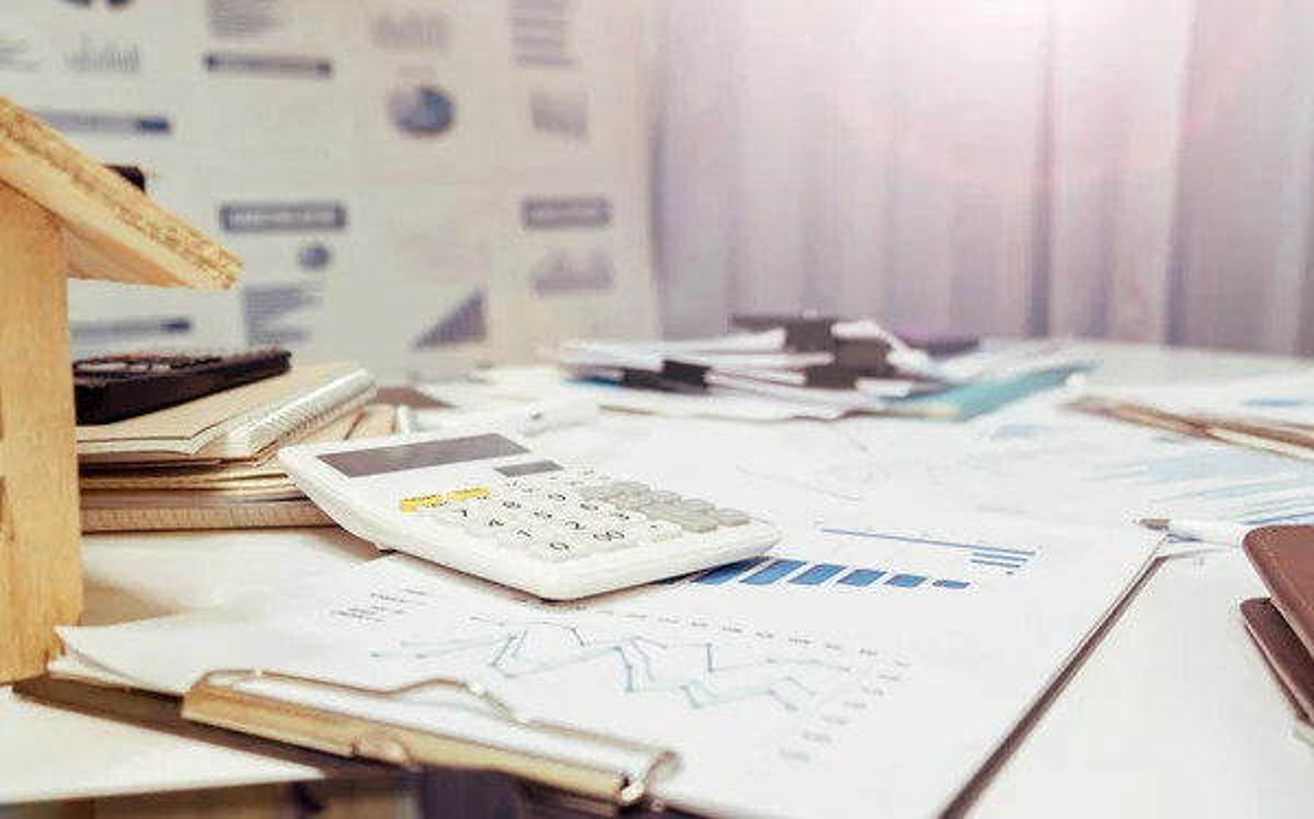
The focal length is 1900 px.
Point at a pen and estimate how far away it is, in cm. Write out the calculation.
Position in the image: (1199, 528)
Opposite edges: (1137, 522), (1245, 535)
Apparent size = √((1245 − 1137)² + (535 − 522)²) = 109 px
Actual size ≈ 4.2 cm
Distance = focal length × actual size / apparent size = 1900 × 4.2 / 109 = 73.2 cm
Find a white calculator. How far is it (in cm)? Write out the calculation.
Position in the image: (520, 513)
Opposite edges: (283, 465), (774, 544)
Apparent size = √((774 − 283)² + (544 − 465)²) = 497 px
Actual size ≈ 18.5 cm
Distance = focal length × actual size / apparent size = 1900 × 18.5 / 497 = 70.7 cm
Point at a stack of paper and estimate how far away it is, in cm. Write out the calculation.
Position in the image: (822, 371)
Opposite edges: (546, 353), (1085, 371)
Apparent size = √((1085 − 546)² + (371 − 353)²) = 539 px
Actual size ≈ 31.5 cm
Distance = focal length × actual size / apparent size = 1900 × 31.5 / 539 = 111.0 cm
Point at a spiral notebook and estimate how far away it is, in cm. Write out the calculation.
Position in the image: (233, 419)
Opposite edges: (79, 456), (375, 384)
Apparent size = √((375 − 79)² + (456 − 384)²) = 305 px
Actual size ≈ 12.7 cm
Distance = focal length × actual size / apparent size = 1900 × 12.7 / 305 = 79.1 cm
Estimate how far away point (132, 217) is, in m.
0.613
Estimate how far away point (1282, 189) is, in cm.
145.1
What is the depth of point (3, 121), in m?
0.588
